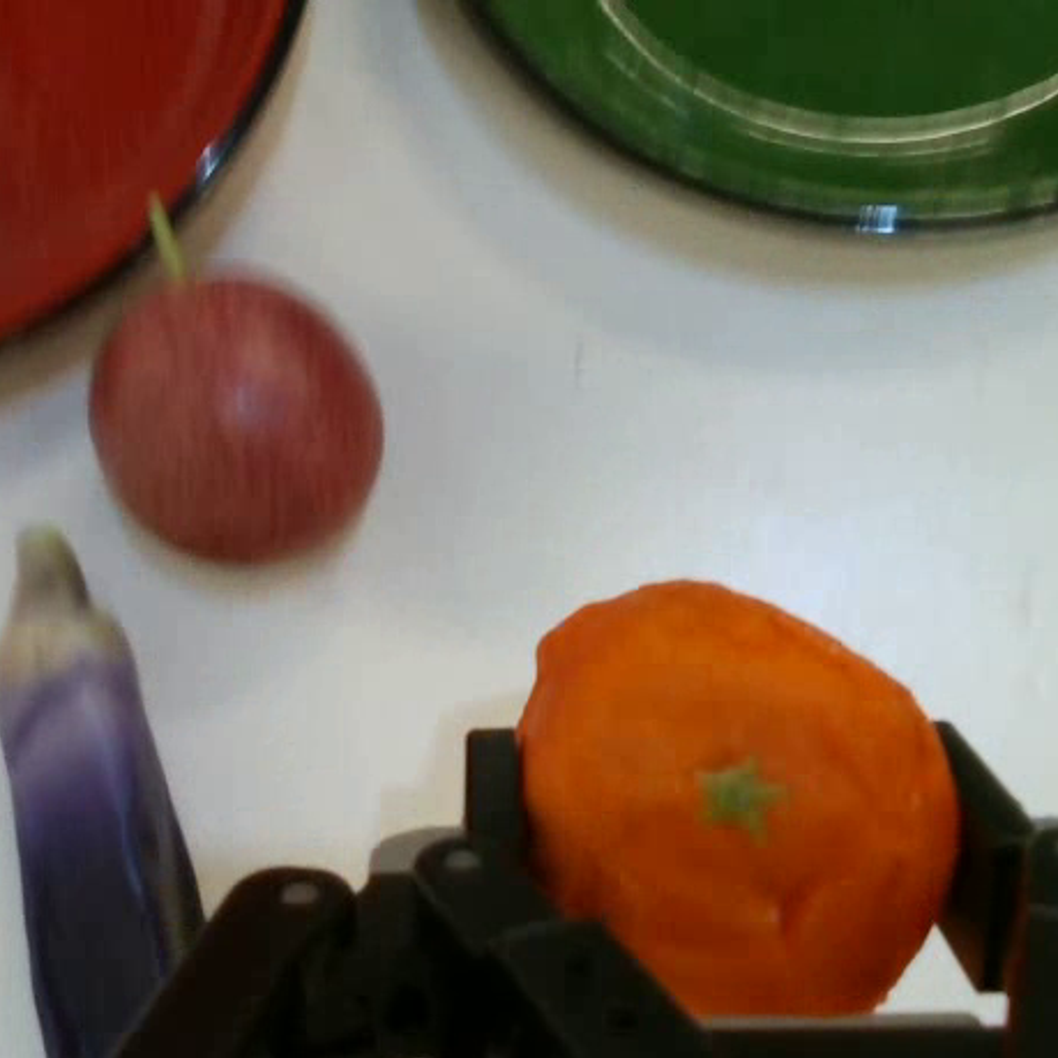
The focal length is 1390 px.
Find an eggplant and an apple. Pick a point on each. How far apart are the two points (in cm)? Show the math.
Eggplant: at (88, 805), depth ~ 28.5 cm
Apple: at (238, 413), depth ~ 28.4 cm
Difference across the image ~ 8.6 cm
Depth difference = 28.5 - 28.4 = 0.1 cm
Straight-line distance = sqrt(difference across the image**2 + depth difference**2) = sqrt(8.6**2 + 0.1**2) = 8.6 cm
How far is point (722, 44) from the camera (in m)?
0.334
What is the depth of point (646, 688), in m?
0.160
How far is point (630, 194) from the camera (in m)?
0.336
